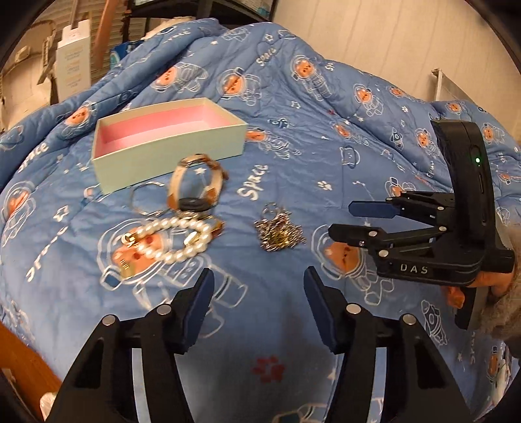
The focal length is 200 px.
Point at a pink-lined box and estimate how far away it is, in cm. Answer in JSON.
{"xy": [125, 155], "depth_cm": 16.8}
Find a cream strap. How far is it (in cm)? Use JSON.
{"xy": [207, 201], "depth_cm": 20.0}
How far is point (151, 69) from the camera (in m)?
0.29
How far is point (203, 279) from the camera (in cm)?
10.1
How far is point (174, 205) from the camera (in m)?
0.17
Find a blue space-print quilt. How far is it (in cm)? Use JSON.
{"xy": [333, 135], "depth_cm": 42.4}
